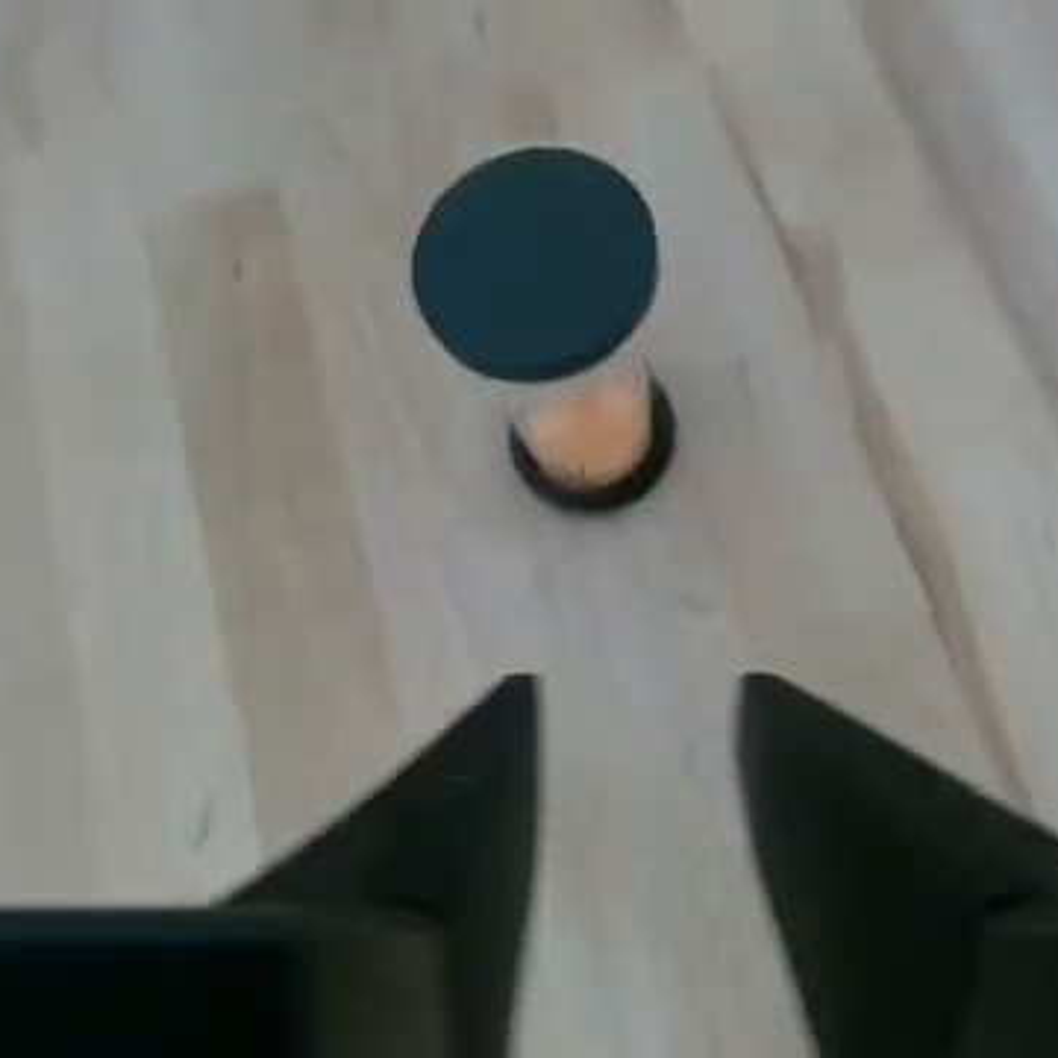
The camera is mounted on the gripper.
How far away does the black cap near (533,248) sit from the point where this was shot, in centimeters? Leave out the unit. 16.3
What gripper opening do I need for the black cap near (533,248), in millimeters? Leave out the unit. 42
